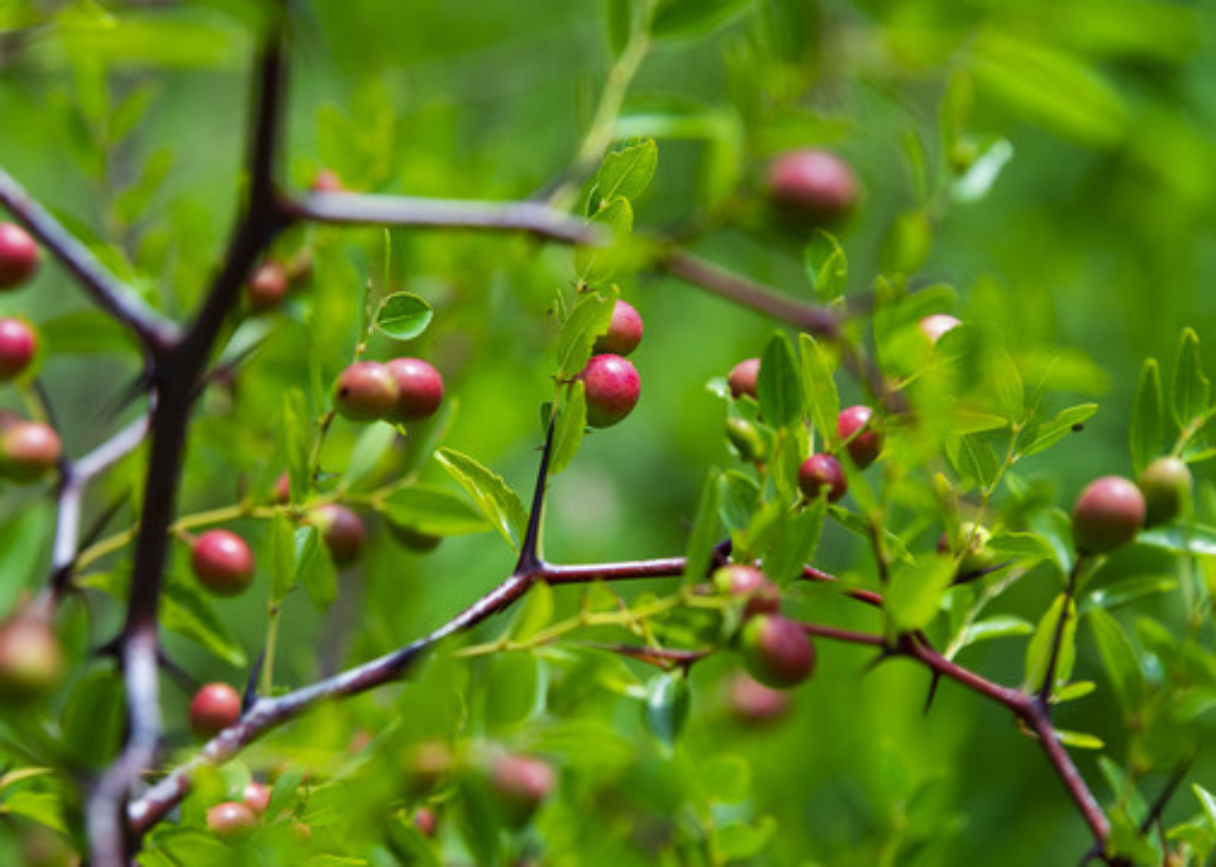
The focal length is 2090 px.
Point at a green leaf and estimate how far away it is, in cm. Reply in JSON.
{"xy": [704, 531], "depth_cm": 40.4}
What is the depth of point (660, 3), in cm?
53.9
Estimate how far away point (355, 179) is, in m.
0.577
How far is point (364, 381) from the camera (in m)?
0.431
